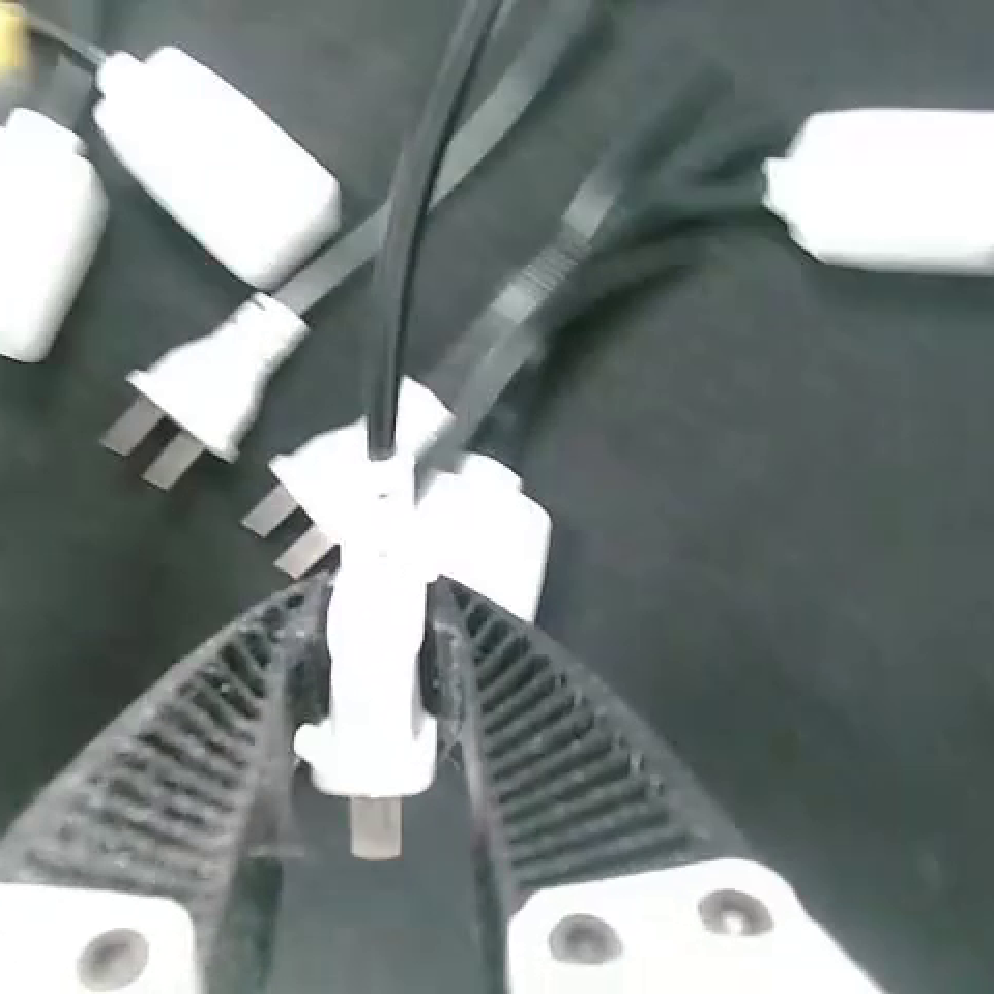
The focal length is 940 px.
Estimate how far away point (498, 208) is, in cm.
23.9
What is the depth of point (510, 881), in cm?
8.1
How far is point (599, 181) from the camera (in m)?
0.241
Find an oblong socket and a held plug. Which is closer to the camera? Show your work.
Oblong socket: pixel (912, 187), depth ≈ 22.1 cm
Held plug: pixel (371, 692), depth ≈ 11.9 cm
Comparison: 11.9 < 22.1
Closer to the camera: held plug
